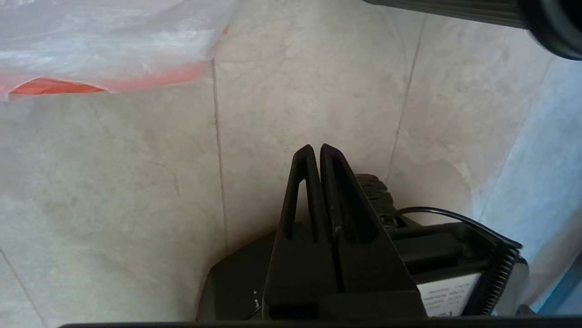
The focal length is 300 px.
Need depth of the spot at pixel 126,272 from the camera.
Roughly 47.5 cm from the viewpoint.

Find the depth of the spot at pixel 232,294.
39.7 cm or so.

What's the distance from my viewpoint to the spot at pixel 425,86?
It's roughly 46.6 cm from the lens.

Tell me which of the spot at pixel 228,43 and the spot at pixel 529,68 is more distant from the lens.
The spot at pixel 529,68 is farther.

The spot at pixel 228,43 and the spot at pixel 425,86: distance?
approx 31.0 cm

distance from camera to the spot at pixel 468,54?
Maybe 46.5 cm.

Give me the range from the camera to the spot at pixel 433,163.
The depth is 54.4 cm.

